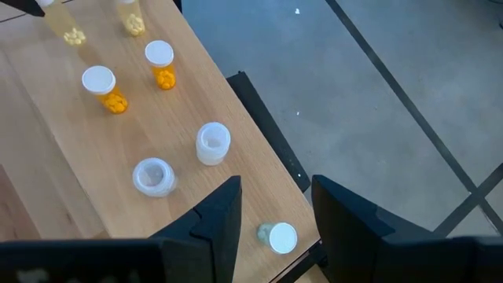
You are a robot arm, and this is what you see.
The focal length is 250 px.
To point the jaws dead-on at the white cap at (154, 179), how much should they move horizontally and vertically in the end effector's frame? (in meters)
left 0.102 m, down 0.055 m

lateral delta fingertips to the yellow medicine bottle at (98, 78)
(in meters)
left 0.155 m

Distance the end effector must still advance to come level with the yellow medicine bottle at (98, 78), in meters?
about 0.138 m

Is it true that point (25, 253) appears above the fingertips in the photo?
no

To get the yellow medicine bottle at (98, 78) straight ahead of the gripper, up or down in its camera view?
up

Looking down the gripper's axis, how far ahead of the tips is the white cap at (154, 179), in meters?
about 0.104 m

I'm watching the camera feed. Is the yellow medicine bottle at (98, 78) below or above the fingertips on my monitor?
above

